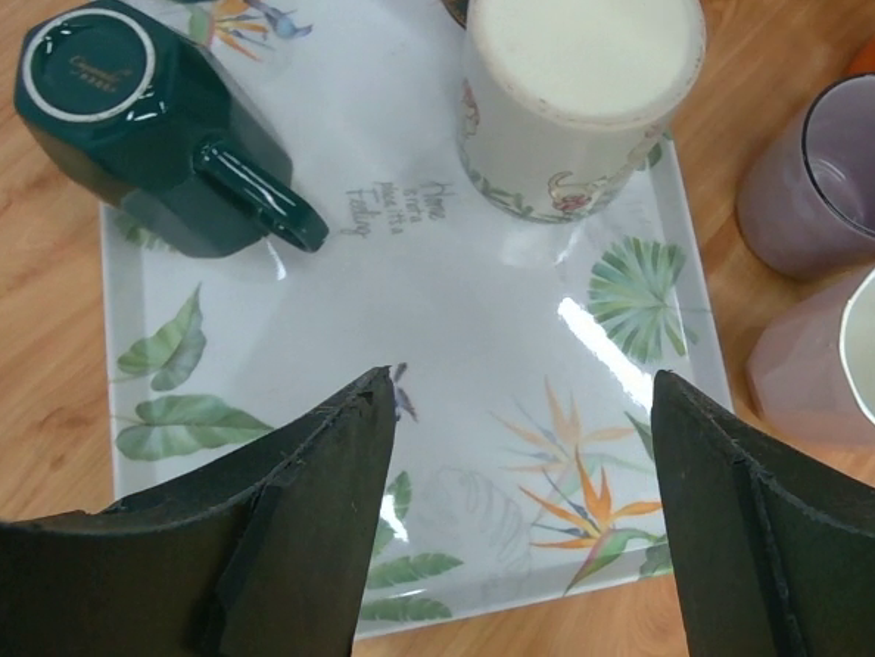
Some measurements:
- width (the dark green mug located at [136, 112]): 7.4 centimetres
